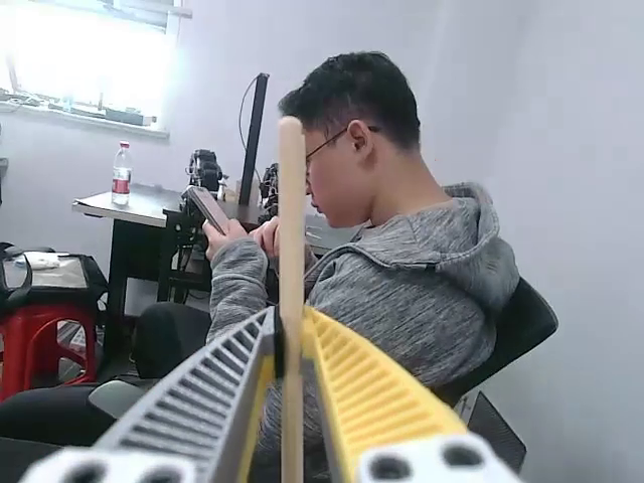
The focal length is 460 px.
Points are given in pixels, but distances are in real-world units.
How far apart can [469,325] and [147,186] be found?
167.8 centimetres

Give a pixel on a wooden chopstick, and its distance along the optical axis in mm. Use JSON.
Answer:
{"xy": [291, 221], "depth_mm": 129}

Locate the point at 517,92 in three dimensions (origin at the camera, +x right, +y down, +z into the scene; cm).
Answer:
(67.5, -47.0, 149.9)

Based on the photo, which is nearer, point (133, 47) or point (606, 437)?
point (606, 437)

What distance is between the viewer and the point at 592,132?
1.193 meters

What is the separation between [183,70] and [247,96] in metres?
0.264

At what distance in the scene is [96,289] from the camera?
56.51 inches

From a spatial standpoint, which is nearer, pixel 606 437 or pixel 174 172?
pixel 606 437

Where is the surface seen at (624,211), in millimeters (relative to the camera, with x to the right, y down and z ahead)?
(733, -57, 1072)

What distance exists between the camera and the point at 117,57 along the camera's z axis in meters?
1.800

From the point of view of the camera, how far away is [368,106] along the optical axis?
60.5cm

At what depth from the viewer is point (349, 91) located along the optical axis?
0.605 metres

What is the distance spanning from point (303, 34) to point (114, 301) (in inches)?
49.62

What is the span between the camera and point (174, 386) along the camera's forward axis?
9.4 cm

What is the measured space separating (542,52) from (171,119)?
136.1 cm

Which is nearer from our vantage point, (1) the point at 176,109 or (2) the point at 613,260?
(2) the point at 613,260

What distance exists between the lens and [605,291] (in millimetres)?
1086

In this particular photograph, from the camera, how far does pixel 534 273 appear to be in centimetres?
129.8
